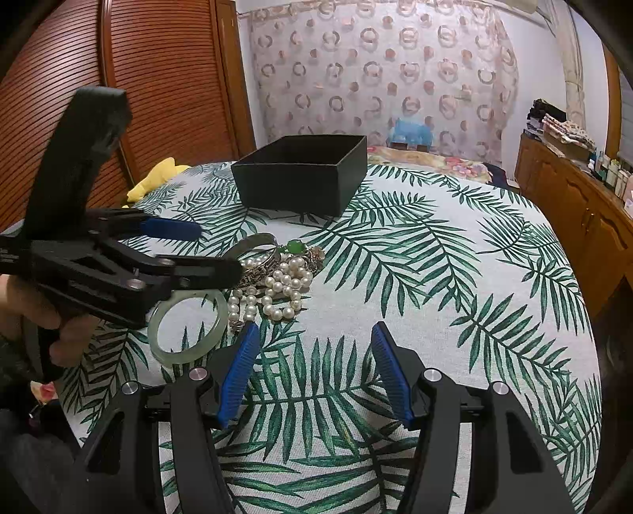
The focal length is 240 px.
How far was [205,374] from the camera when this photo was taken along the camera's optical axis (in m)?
0.07

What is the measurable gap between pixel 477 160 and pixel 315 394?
2183 mm

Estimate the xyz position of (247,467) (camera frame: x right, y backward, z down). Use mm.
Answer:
(-35, -91, 104)

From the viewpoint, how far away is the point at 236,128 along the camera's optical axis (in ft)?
4.20

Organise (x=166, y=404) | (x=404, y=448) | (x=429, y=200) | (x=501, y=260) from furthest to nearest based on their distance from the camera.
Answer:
(x=429, y=200) → (x=501, y=260) → (x=404, y=448) → (x=166, y=404)

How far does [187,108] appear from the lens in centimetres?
90.5

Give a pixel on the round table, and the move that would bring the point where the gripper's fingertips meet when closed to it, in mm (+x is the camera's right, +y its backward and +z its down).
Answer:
(455, 277), offset (108, -40, -28)

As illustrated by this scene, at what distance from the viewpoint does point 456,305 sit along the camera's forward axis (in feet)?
0.49

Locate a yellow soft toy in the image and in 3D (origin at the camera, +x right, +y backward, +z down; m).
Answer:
[158,178], at (-0.509, -0.633, -0.286)

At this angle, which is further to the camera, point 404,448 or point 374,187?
point 374,187

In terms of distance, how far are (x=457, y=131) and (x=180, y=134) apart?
1.95 m

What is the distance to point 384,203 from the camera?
0.26 m

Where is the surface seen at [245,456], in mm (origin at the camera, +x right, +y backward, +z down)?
(-36, -95, 99)

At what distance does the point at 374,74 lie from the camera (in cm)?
147.4

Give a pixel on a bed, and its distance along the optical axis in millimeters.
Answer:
(427, 160), 1142 millimeters

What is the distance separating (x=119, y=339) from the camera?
0.15m

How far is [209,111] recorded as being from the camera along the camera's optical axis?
1040 mm

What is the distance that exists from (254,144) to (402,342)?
100.89 inches

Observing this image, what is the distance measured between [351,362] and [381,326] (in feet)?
0.12

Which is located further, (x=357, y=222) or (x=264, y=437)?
(x=357, y=222)
